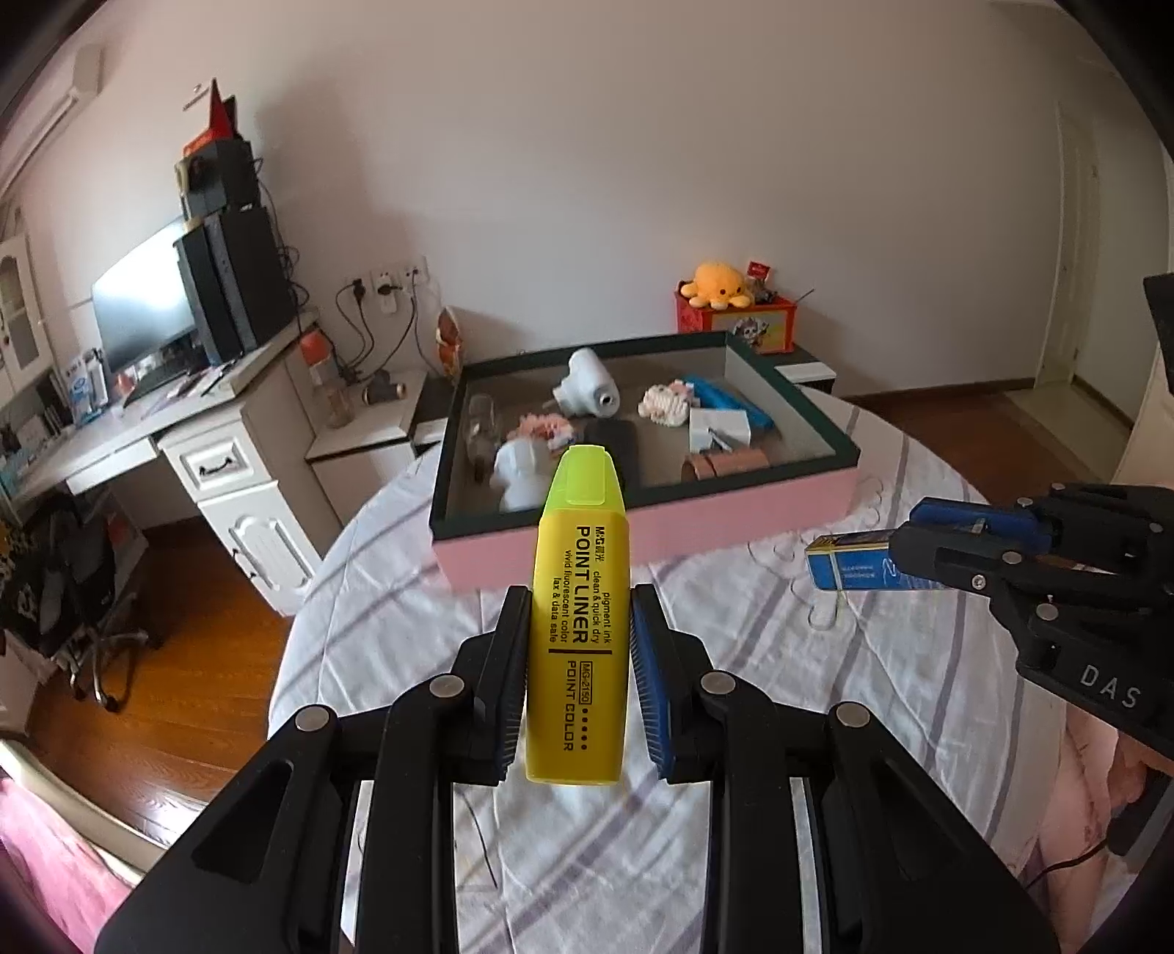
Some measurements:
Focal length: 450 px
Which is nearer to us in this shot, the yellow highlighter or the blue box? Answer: The yellow highlighter.
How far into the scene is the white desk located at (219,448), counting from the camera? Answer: 76.7 cm.
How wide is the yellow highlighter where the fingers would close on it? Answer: 2.5 cm.
